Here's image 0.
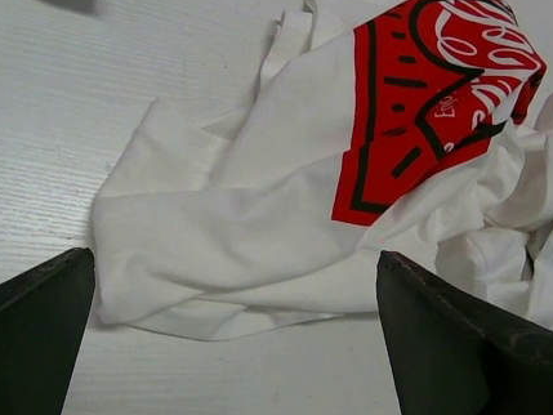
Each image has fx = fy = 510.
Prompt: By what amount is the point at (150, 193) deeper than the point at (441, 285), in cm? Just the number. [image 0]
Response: 19.3

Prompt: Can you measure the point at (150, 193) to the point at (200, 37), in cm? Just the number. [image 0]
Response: 13.6

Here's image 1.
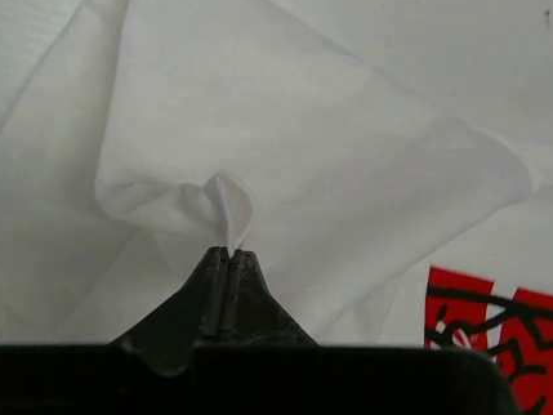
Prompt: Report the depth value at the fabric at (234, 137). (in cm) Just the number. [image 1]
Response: 25.8

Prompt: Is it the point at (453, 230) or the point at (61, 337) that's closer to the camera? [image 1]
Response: point at (61, 337)

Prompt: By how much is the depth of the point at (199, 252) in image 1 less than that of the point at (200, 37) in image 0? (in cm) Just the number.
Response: 12.2

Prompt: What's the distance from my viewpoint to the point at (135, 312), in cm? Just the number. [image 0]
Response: 28.3

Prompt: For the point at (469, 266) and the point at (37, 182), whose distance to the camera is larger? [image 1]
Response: point at (469, 266)

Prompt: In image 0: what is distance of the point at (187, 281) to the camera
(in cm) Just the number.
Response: 29.3

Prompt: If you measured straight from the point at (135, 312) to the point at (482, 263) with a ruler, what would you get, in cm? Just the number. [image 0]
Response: 25.7

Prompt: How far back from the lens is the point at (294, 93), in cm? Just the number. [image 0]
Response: 35.0

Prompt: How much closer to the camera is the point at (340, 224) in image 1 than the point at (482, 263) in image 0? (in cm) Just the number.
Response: 10.8

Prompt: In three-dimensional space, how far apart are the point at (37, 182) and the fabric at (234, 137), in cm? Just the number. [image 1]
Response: 9.7

